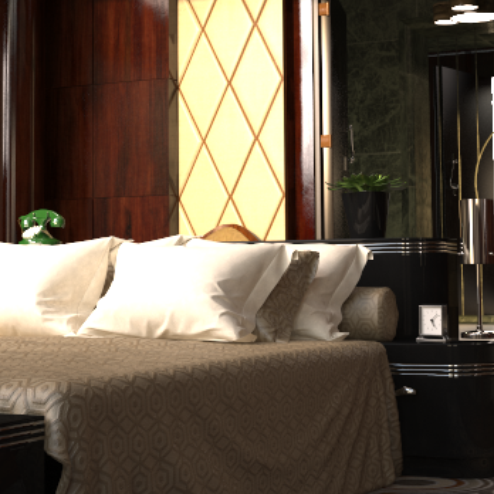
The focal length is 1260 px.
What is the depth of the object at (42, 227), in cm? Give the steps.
Edges: (19, 223), (65, 223)
Real size ~ 16.0 cm
Size in pixels = 65 - 19 = 46 px
Depth = focal length * real size / size in pixels = 1260 * 16.0 / 46 = 438.3 cm
